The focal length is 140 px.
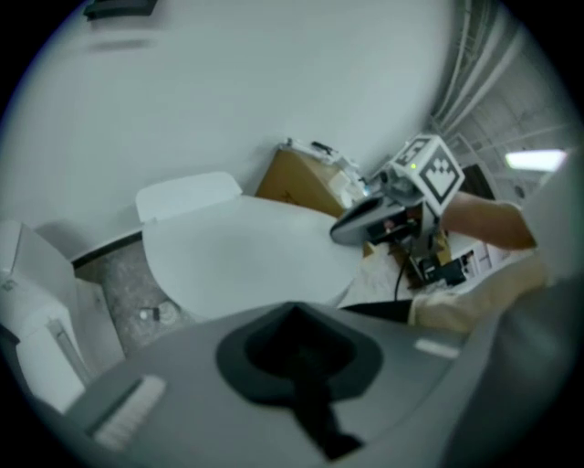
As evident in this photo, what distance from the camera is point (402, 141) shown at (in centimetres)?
214.5

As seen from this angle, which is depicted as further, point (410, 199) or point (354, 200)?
point (354, 200)

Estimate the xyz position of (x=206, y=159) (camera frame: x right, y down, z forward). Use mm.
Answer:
(-405, -354, 534)

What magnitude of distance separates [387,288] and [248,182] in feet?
7.815

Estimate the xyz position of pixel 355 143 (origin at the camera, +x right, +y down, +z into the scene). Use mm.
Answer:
(666, -979, 1248)

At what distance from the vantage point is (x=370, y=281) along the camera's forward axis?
165.3 cm

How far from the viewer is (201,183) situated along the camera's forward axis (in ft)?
1.517

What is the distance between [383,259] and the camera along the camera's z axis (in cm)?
228.5

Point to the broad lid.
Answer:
[245,256]

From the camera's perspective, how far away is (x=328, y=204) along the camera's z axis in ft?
2.261

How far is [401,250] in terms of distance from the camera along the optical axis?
2670mm

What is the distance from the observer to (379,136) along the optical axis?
136.9cm

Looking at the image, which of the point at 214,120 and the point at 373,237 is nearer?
the point at 373,237

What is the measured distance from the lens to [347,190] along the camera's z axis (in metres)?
0.819

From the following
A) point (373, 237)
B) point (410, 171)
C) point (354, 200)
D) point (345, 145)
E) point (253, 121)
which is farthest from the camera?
point (345, 145)

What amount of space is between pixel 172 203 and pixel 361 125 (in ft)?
4.923

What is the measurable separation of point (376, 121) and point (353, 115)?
48.1cm

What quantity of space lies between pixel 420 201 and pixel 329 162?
3.195 ft
